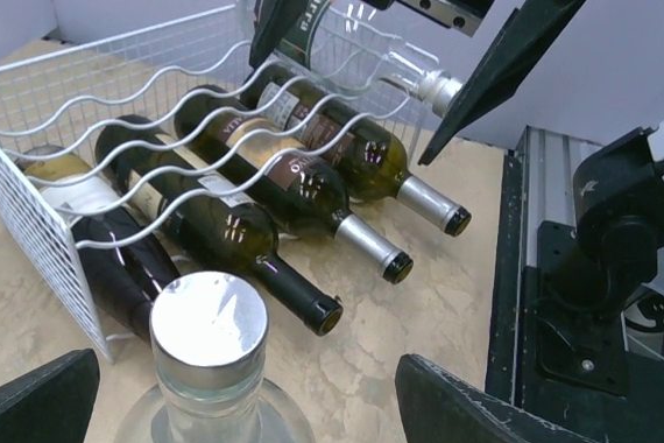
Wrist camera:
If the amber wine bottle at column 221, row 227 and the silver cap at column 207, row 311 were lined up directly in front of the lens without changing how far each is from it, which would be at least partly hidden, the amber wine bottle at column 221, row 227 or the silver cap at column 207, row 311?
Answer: the amber wine bottle
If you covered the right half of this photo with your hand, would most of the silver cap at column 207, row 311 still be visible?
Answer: yes
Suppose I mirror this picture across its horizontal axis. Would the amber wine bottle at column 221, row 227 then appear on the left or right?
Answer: left
